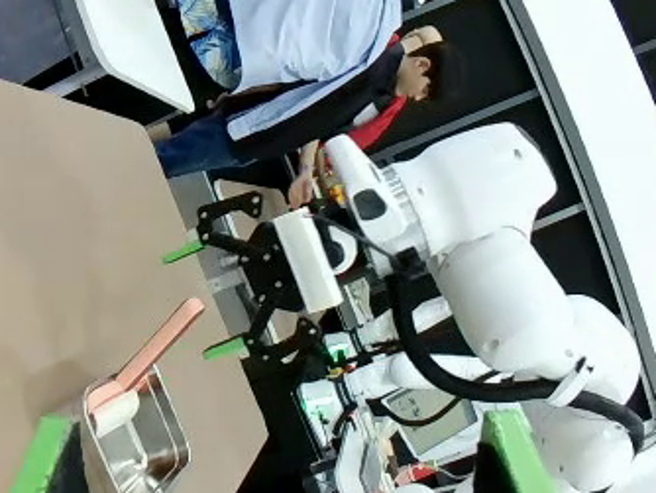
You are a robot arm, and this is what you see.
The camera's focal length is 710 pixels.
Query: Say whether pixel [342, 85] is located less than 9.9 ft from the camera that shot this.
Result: Yes
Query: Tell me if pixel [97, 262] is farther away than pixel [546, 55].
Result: No
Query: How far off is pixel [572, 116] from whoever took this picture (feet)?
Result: 13.2 ft
